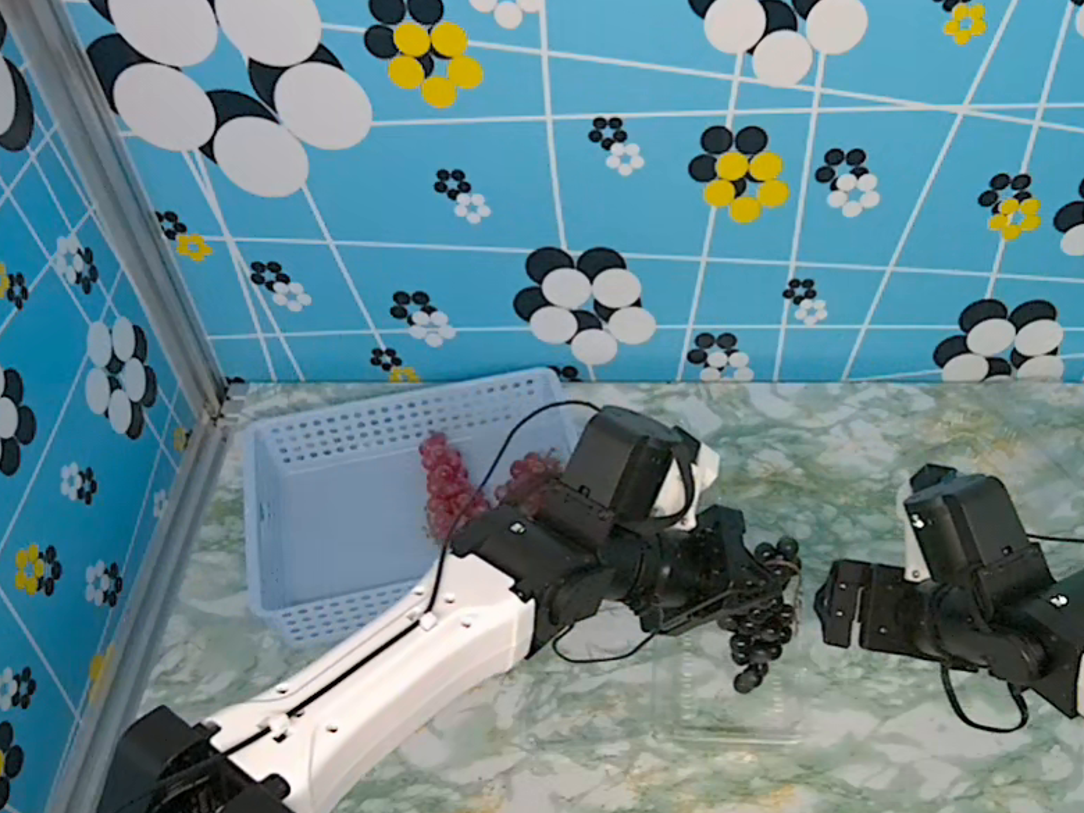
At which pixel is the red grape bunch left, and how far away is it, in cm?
(441, 462), 112.0 cm
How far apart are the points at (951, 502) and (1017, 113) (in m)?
0.533
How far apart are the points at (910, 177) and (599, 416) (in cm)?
58.2
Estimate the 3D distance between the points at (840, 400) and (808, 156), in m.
0.308
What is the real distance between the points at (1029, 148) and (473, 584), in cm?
77.3
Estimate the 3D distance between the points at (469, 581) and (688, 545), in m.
0.195
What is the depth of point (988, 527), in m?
0.650
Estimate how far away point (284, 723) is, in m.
0.470
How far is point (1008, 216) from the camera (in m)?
1.086
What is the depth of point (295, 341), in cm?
122.4
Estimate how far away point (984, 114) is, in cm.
100.0
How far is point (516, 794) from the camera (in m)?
0.912
